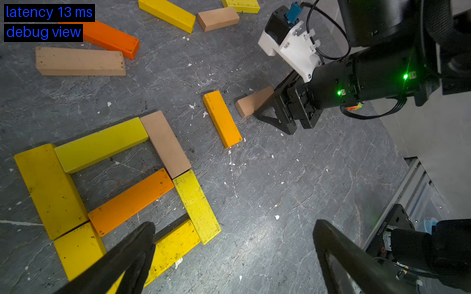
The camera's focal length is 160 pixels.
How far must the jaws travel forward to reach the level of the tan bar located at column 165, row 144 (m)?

about 0.136 m

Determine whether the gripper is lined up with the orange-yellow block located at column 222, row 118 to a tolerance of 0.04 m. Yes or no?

yes

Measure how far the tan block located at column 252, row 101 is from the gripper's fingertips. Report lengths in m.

about 0.242 m

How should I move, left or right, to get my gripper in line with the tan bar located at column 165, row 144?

left

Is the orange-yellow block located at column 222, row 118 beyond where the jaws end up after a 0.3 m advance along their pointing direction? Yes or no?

no

